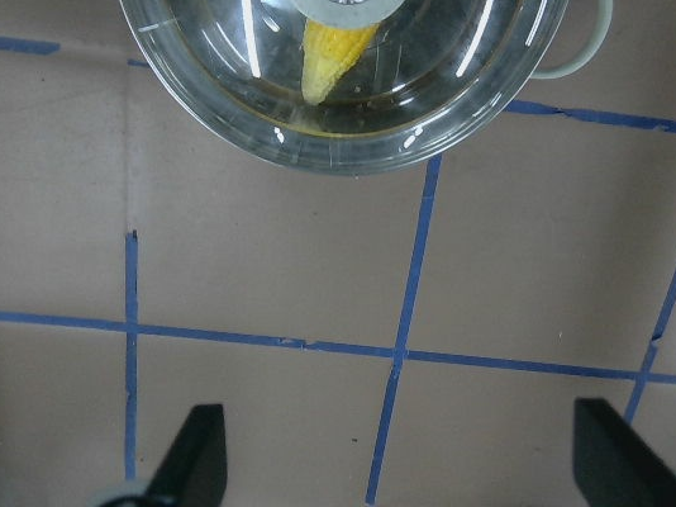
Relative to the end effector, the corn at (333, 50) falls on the left.
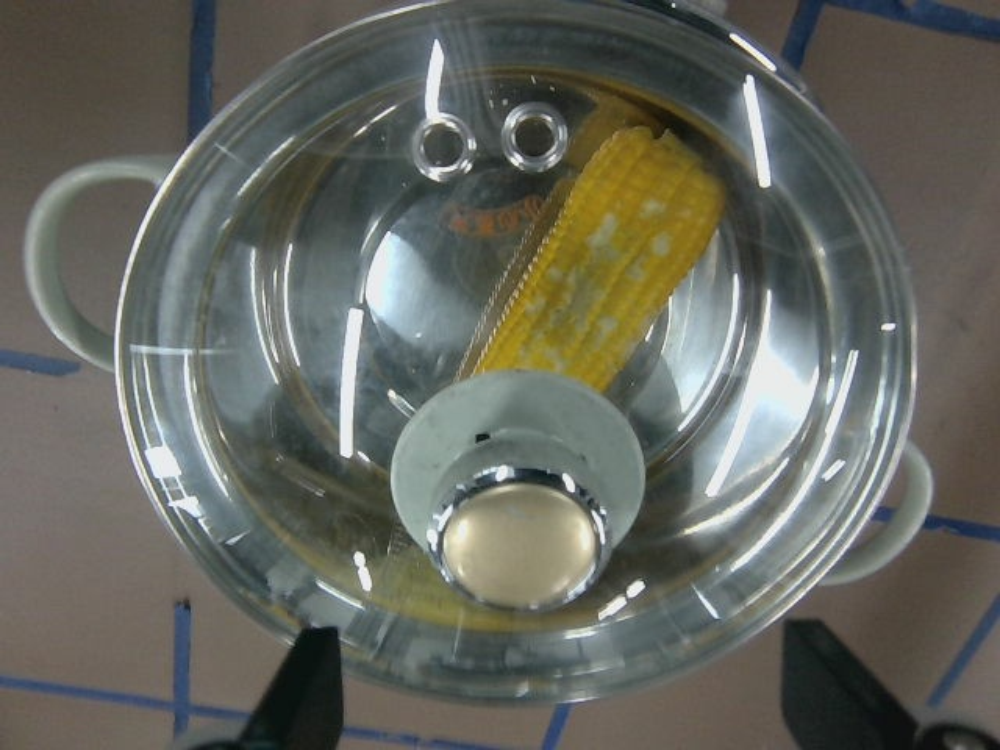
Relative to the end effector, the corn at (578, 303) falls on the right.
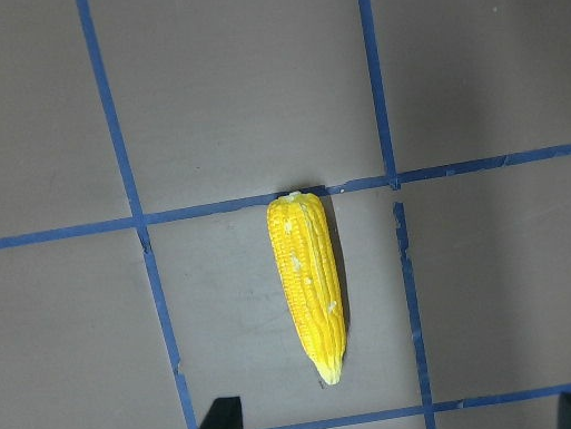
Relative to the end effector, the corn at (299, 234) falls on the left.
